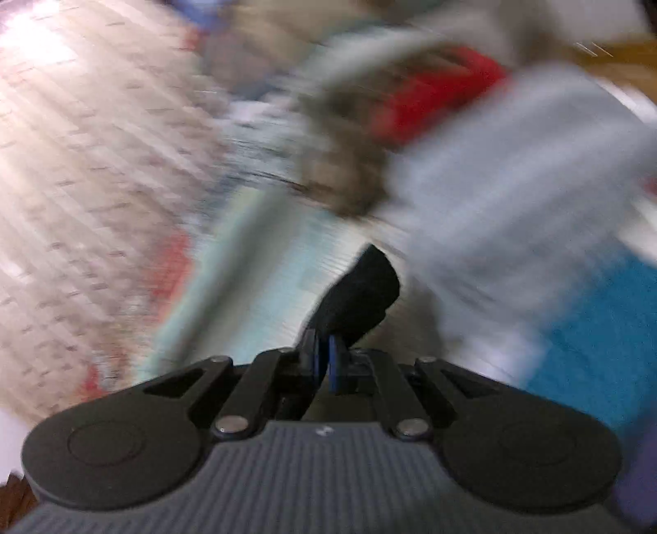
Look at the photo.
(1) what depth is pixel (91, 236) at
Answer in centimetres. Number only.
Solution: 114.9
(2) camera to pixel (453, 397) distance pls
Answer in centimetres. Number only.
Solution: 6.5
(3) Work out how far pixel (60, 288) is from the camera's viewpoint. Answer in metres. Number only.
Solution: 1.099
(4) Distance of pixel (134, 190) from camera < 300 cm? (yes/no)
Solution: yes
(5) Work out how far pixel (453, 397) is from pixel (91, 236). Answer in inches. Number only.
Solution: 62.3
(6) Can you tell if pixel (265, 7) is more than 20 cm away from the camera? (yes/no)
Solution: yes
